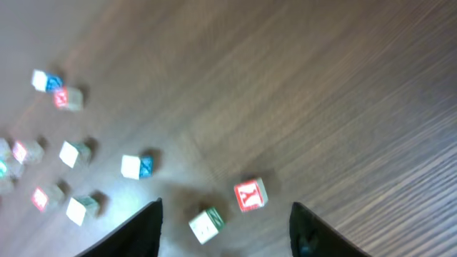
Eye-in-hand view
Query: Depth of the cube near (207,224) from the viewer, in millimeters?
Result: Approx. 289 millimeters.
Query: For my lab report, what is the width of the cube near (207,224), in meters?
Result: Approx. 0.040 meters.
